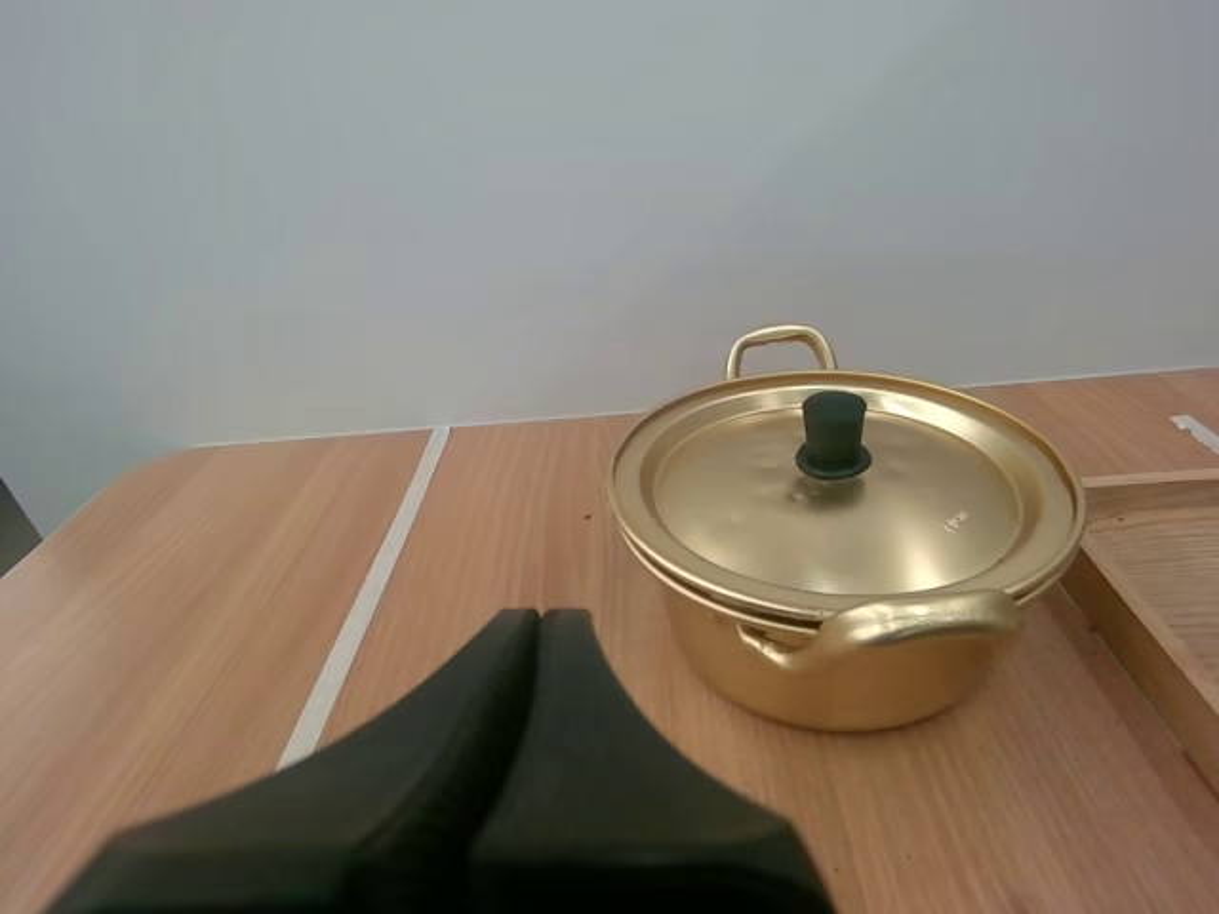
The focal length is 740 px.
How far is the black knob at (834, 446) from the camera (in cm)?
27.2
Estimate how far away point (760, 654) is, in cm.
23.5
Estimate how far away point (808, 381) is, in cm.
35.0
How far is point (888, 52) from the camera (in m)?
0.390
